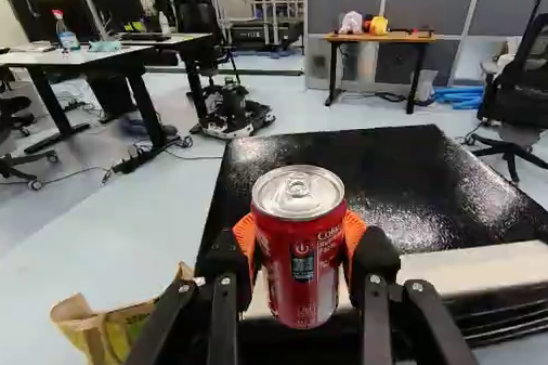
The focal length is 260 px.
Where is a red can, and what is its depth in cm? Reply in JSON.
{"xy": [299, 204], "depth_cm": 15.4}
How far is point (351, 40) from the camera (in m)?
2.374
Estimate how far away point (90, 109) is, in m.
3.065
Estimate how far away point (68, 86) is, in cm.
394.3
